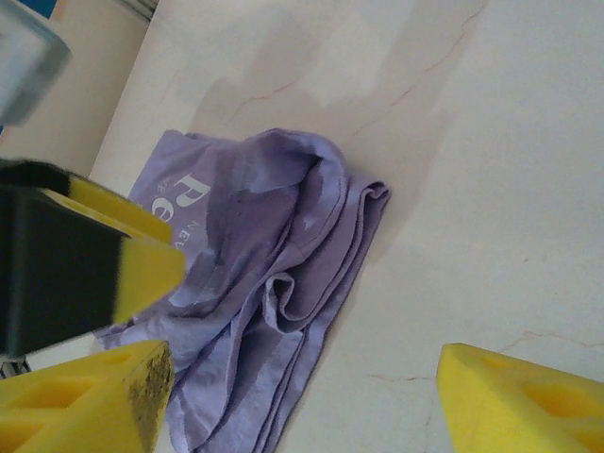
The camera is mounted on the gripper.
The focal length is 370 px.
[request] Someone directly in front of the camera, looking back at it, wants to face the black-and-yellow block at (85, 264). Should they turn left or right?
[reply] Right
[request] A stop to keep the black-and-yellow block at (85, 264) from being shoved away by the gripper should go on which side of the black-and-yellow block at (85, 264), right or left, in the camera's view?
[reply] Left
